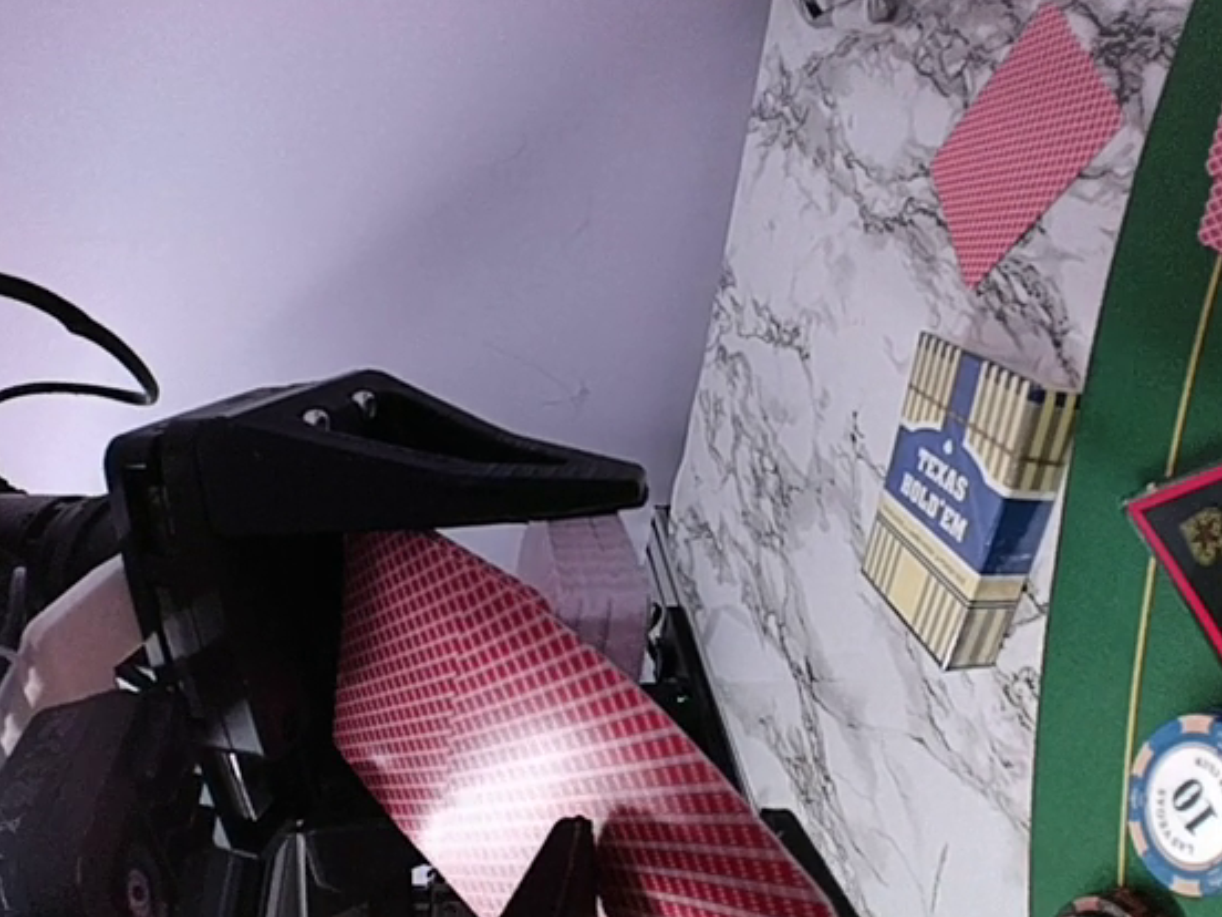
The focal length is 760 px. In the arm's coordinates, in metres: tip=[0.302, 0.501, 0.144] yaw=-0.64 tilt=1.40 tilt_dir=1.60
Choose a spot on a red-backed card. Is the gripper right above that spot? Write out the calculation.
Red-backed card: pixel (1048, 114)
Spot straight below the gripper: (676, 847)
Offset right in the image ≈ 0.001 m
Offset up in the image ≈ 0.189 m
Image right, in the arm's axes = (cos(yaw), sin(yaw)) = (cos(-0.64), sin(-0.64)) = (0.802, -0.597)
Image up, in the arm's axes = (-sin(yaw), cos(yaw)) = (0.597, 0.802)
Move = offset right × image right + offset up × image up = 0.001 × (0.802, -0.597) + 0.189 × (0.597, 0.802) = (0.114, 0.151) m
Target = tip + move = (0.302, 0.501) + (0.114, 0.151) = (0.416, 0.652) m
Distance to move = √(0.114² + 0.151²) = 0.189 m
Lined up (within 0.02 m)? 0.189 ≥ 0.02, so no
